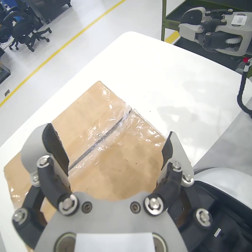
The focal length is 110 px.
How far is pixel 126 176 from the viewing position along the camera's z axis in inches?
6.97

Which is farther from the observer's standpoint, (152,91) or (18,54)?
(18,54)

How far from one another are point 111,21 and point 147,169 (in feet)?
8.156

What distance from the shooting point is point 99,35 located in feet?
5.701

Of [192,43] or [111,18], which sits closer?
[192,43]

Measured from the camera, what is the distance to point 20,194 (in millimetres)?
191

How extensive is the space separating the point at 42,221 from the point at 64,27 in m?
3.129

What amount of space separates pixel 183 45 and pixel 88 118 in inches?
49.89

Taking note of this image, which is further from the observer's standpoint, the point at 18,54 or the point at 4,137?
the point at 18,54

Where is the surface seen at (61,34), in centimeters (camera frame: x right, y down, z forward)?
(-124.3, -179.2, 201.1)

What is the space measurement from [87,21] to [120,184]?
285.4cm

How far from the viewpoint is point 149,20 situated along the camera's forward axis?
1.654 metres

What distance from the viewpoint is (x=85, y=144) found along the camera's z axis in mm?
209

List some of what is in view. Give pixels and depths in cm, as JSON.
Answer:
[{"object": "box", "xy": [97, 142], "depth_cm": 20.6}]

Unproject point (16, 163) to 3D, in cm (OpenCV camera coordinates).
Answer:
(-24.6, 8.6, 22.0)

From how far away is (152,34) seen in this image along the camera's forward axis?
151.1cm

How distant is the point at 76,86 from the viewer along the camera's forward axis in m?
0.497

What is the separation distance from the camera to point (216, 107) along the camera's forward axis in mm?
357
